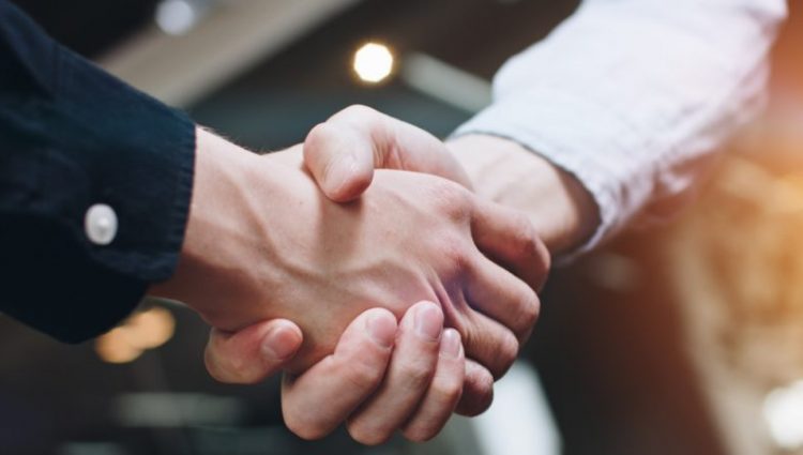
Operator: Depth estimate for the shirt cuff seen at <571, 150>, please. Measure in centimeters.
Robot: 65.9
